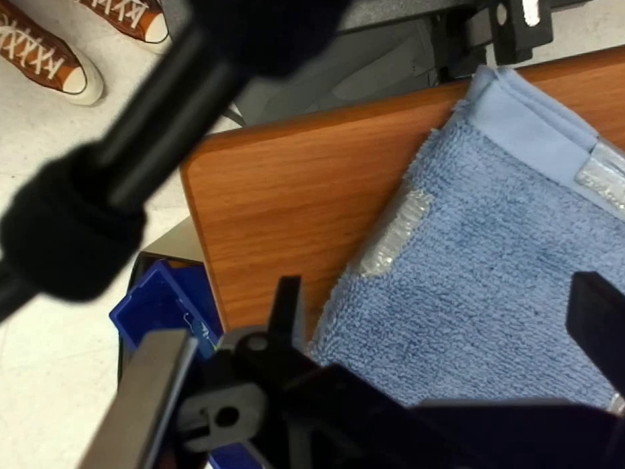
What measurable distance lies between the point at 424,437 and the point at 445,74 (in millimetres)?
269

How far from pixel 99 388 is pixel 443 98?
1068 millimetres

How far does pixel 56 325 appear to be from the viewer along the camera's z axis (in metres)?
1.055

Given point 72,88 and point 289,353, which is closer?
point 289,353

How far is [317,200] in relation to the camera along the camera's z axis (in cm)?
24.1

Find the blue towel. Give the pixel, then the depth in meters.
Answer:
(500, 273), 0.216 meters

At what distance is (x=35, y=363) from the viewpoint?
107.5 cm

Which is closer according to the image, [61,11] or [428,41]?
[428,41]

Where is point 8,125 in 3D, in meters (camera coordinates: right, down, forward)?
(-0.566, -0.205, 0.971)

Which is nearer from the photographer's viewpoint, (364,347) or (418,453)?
(418,453)

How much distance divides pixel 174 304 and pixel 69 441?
0.576 meters

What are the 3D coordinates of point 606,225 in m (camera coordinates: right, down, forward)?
(0.132, -0.004, 0.212)

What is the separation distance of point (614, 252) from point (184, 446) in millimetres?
205

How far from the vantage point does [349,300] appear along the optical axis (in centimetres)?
22.4

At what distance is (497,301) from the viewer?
218mm

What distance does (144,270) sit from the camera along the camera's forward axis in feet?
2.492

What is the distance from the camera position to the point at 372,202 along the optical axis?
0.239m

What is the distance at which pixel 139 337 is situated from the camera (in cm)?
74.5
